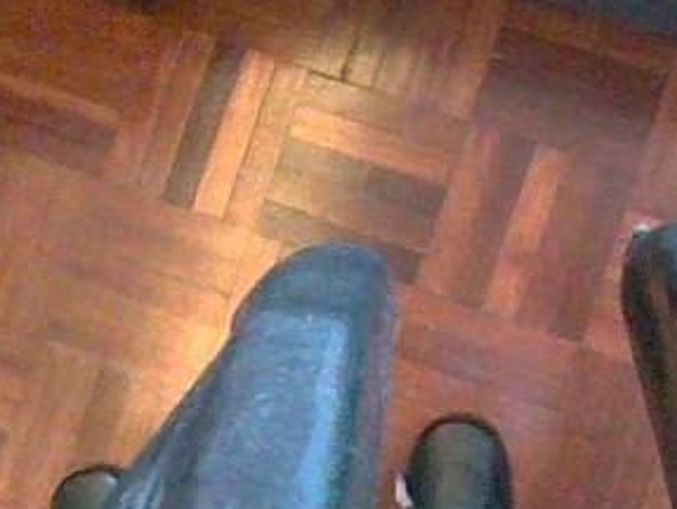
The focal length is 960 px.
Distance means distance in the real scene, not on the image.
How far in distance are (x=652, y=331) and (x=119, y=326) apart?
0.67m

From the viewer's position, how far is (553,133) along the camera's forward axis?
0.67 meters

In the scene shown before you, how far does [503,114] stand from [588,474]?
265mm

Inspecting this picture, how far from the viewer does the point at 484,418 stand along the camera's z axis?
678 millimetres

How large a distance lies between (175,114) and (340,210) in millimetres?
144

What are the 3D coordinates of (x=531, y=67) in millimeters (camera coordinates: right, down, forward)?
(139, -136, 672)

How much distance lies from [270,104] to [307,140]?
39 millimetres

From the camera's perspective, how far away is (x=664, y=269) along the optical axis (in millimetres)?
88

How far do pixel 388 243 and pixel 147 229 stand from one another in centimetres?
17.9

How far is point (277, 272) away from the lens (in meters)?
0.08

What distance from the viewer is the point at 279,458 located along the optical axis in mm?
61

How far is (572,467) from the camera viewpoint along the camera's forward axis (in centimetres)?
66.4

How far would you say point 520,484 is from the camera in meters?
0.67

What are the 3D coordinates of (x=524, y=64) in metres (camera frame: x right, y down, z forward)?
(0.134, -0.137, 0.673)

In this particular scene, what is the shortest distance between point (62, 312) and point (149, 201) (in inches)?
4.08

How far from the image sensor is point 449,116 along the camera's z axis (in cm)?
68.6

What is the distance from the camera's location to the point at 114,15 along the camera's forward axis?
74.1 cm

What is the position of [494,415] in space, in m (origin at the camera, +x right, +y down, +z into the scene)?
(0.111, 0.116, 0.676)
